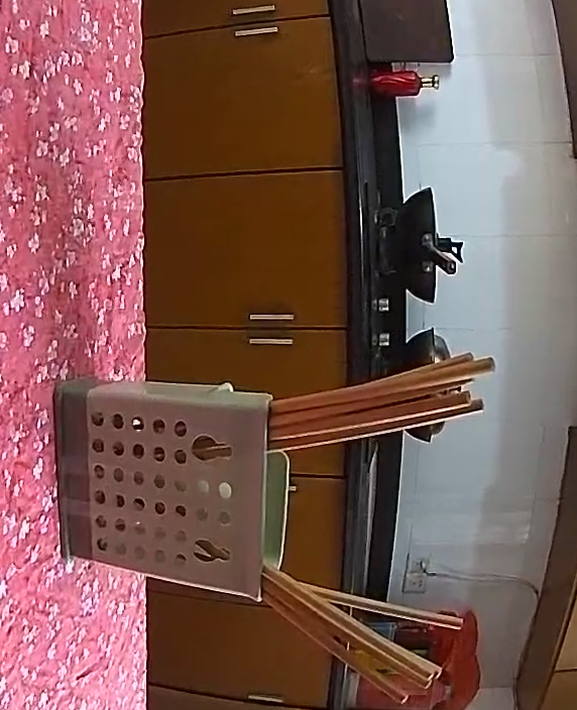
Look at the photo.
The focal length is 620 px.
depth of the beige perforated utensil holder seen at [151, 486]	0.38 m
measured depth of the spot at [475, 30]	1.81 m
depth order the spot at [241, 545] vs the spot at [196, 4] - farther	The spot at [196, 4]
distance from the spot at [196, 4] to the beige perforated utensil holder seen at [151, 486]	1.41 m
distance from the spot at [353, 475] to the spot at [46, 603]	1.23 m
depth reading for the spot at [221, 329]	1.55 m
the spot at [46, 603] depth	0.38 m
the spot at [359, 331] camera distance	1.49 m
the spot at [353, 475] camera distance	1.56 m
